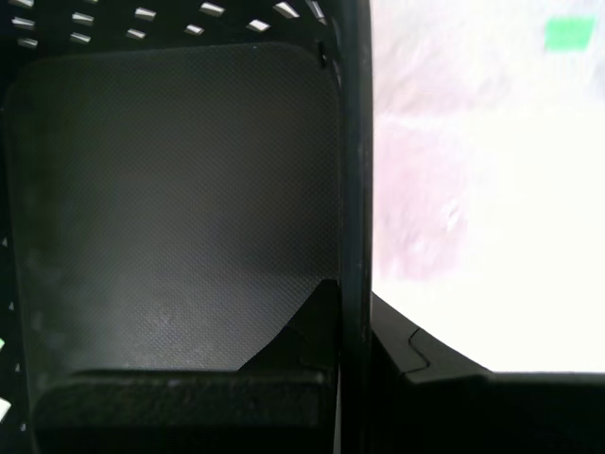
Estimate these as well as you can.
Work out how far the surface at column 178, row 132 is from the camera's viewpoint. (Unit: centimeters) Digits only.
16.0

Relative to the camera, is the surface at column 19, row 60 nearer than the surface at column 510, row 32? Yes or no?
yes

Which sits closer to the camera, the surface at column 103, row 265 or the surface at column 471, row 160, in this frame?
surface at column 103, row 265

